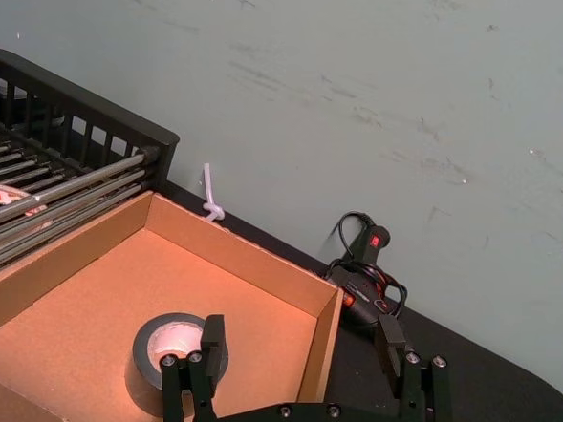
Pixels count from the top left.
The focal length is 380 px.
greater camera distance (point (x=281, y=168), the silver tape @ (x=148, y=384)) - Point (x=281, y=168).
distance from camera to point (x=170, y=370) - 14.8 centimeters.
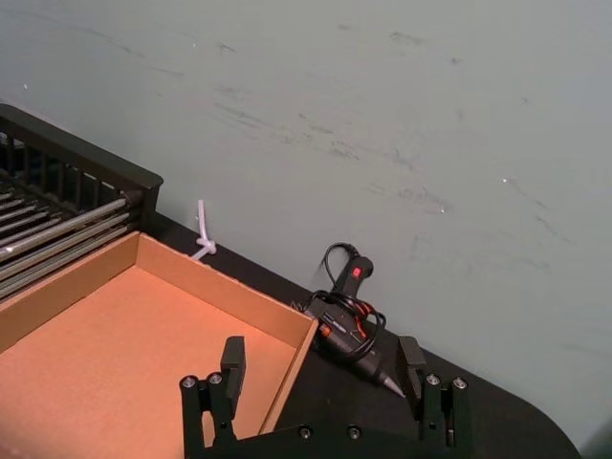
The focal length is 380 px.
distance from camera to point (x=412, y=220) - 39.2 centimeters.
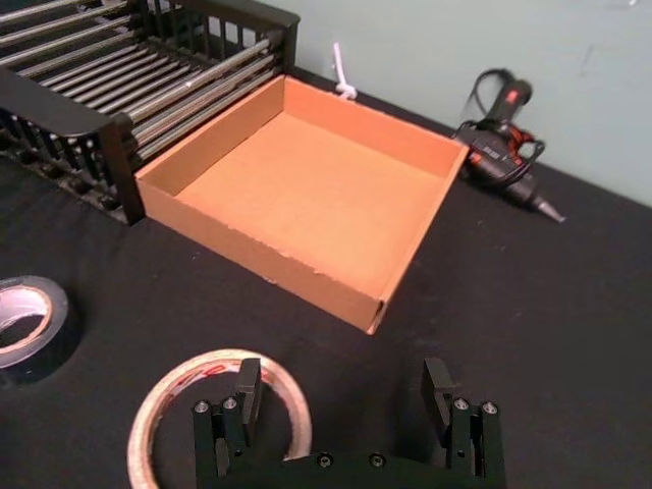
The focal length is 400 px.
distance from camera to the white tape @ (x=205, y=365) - 23.3 centimeters.
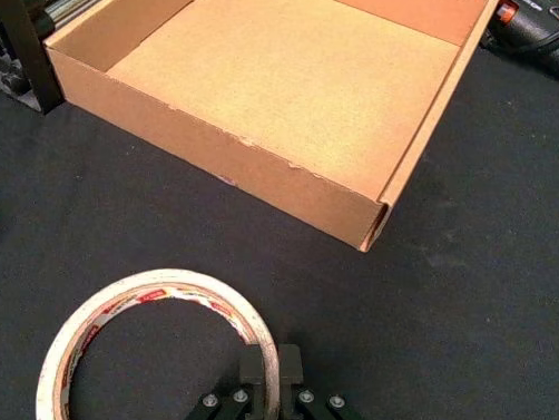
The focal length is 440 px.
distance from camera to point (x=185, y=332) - 18.5 centimeters.
